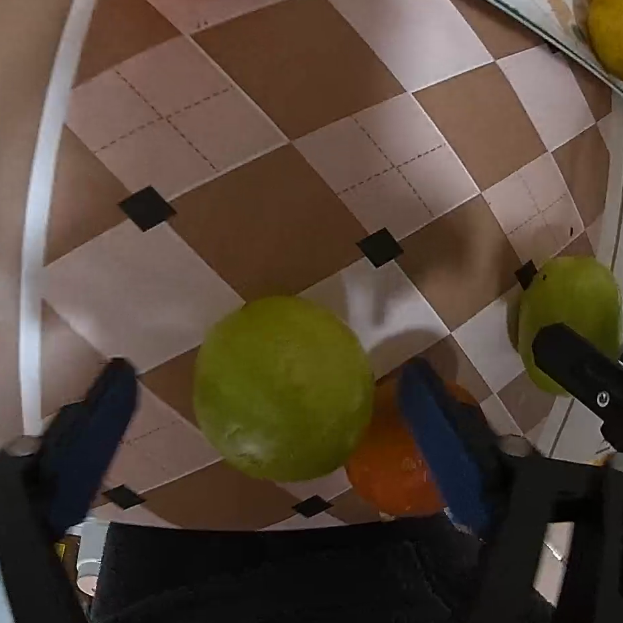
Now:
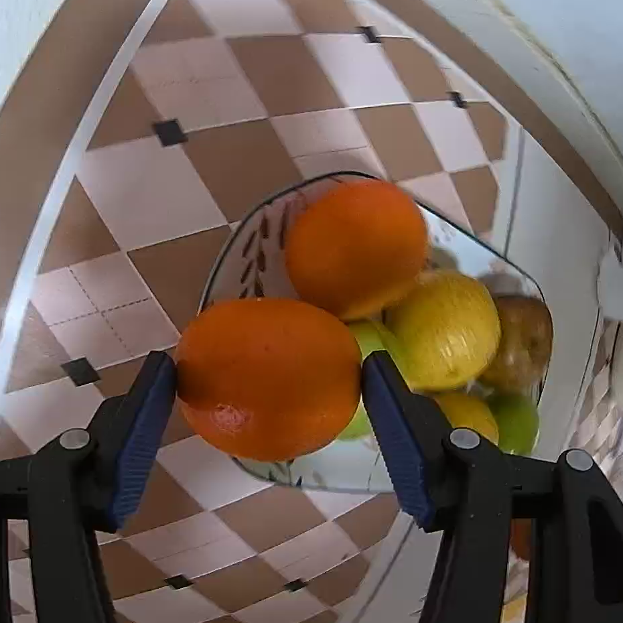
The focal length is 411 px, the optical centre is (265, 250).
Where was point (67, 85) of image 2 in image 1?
out of view
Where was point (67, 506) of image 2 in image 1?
on the gripper
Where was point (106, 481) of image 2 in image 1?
on the gripper
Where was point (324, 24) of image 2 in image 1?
out of view
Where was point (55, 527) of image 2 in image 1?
on the gripper
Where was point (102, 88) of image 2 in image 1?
out of view
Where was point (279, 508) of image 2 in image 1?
[492, 110]
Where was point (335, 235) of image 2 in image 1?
out of view
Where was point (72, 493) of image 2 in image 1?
on the gripper
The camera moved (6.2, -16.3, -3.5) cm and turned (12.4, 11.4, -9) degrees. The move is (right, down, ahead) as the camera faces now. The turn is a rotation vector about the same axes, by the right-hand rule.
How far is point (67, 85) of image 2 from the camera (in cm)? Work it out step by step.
Match in image 1: out of view, so can't triangulate
Depth by eye ≈ 16.8 cm
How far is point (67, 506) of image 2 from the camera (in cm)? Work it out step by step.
Match in image 1: it moves with the camera, so can't triangulate
Depth by eye ≈ 5.1 cm
